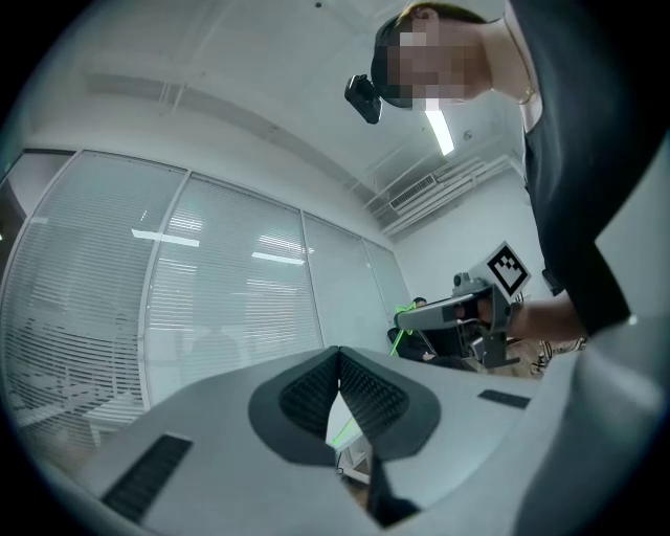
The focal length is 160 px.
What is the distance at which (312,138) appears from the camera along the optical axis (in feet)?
5.85

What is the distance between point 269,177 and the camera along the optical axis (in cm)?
147.6

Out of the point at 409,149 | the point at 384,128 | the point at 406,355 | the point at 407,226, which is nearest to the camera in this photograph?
the point at 406,355

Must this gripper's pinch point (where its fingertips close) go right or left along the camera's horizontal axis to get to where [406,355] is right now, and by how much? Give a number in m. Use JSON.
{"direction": "right", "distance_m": 0.685}

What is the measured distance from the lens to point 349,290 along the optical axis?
5.187ft

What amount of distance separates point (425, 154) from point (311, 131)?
2030 millimetres

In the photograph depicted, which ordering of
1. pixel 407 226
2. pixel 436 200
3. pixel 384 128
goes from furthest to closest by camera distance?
pixel 407 226, pixel 436 200, pixel 384 128

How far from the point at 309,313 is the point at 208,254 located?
784 millimetres

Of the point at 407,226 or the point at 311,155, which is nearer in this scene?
the point at 311,155

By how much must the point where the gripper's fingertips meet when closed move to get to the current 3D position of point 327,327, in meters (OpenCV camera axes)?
(-0.069, 0.419, 1.070)

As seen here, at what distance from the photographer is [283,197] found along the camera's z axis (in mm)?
1493

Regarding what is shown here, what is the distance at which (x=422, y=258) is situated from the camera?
9.408 ft

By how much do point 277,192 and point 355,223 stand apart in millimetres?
1326

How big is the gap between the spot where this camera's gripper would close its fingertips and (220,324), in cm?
89.9

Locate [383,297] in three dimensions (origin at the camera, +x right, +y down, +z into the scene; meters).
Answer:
(0.642, 0.414, 2.011)

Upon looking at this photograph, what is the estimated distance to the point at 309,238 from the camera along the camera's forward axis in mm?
1521

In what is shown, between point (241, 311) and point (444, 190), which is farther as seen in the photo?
point (444, 190)

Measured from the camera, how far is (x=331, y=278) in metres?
1.47

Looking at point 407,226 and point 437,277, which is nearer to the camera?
point 437,277

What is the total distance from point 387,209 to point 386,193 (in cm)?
39.4

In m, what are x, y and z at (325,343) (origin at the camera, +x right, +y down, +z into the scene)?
(-0.074, 0.574, 1.099)

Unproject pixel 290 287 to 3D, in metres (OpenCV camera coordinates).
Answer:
(-0.328, 0.154, 1.134)

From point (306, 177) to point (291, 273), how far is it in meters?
1.56

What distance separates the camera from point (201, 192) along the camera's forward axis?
0.89 metres

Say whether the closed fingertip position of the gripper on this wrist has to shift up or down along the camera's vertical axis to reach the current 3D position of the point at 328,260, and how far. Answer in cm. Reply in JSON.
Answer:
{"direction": "up", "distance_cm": 11.7}

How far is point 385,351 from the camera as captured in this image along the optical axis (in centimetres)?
154.7

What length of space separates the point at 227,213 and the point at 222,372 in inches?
40.73
